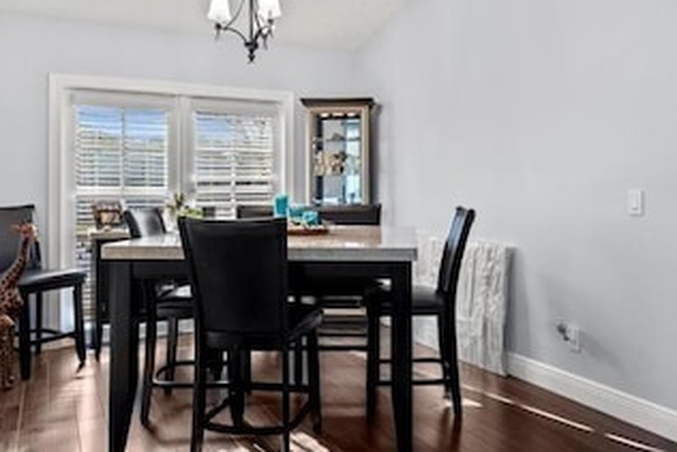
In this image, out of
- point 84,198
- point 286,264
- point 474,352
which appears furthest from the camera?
point 84,198

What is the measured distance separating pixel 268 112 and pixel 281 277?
328 centimetres

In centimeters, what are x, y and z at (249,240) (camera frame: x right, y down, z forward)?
(-32, 5, 238)

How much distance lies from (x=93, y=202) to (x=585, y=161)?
11.8 ft

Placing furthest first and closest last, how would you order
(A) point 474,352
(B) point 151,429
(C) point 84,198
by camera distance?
1. (C) point 84,198
2. (A) point 474,352
3. (B) point 151,429

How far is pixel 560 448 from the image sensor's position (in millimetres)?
2759

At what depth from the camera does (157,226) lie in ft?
13.8

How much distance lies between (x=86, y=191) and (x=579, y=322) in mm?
3620

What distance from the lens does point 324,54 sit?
5606 mm

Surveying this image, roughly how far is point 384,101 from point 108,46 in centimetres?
220

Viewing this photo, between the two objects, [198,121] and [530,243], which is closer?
[530,243]

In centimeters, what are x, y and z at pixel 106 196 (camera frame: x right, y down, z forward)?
(-175, -25, 494)

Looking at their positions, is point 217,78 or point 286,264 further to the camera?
point 217,78

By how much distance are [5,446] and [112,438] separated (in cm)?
52

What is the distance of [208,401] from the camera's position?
11.7 feet

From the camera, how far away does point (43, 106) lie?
15.4 ft

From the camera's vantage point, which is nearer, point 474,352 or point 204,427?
point 204,427

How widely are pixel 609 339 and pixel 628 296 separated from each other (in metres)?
0.26

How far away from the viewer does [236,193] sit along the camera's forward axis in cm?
539

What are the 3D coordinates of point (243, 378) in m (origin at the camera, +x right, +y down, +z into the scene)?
(-0.46, 0.75, 3.23)

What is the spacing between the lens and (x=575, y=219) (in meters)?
3.30

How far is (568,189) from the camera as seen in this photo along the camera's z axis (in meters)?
3.32

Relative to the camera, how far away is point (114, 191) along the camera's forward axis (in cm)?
496
